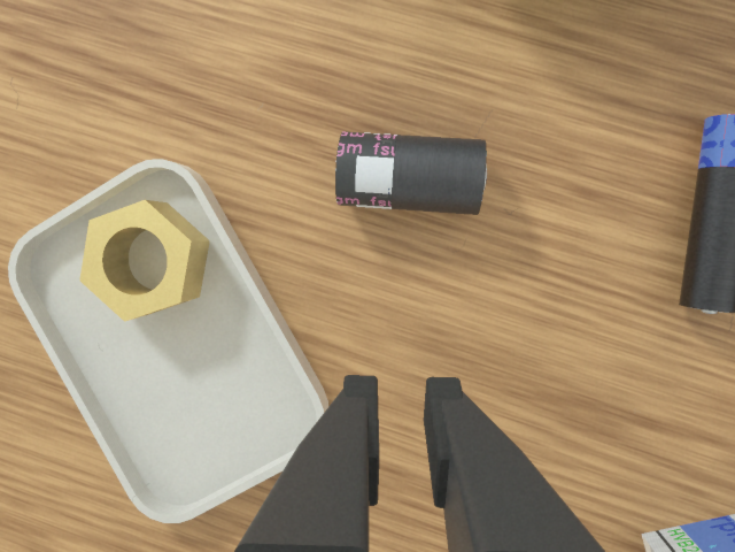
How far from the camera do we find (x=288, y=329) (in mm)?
239

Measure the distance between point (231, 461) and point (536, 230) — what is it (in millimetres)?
147

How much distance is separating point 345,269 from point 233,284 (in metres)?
0.04

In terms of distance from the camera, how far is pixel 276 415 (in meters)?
0.24

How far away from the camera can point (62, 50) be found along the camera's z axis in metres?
0.24

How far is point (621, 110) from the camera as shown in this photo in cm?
22.6

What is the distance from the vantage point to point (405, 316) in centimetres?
23.7

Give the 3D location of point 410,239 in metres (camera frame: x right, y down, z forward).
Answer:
(0.016, -0.014, 0.235)

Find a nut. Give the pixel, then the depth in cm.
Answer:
[115,267], 23.0 cm

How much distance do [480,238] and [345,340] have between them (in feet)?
0.21

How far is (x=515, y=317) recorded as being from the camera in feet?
0.77

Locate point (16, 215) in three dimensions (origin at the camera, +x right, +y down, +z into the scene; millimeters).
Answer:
(-142, -24, 247)

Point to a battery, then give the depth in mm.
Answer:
(411, 173), 208 mm

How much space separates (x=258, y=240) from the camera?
24.0cm

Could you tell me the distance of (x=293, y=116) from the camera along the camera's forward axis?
236 mm

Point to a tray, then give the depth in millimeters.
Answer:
(177, 368), 242 millimeters
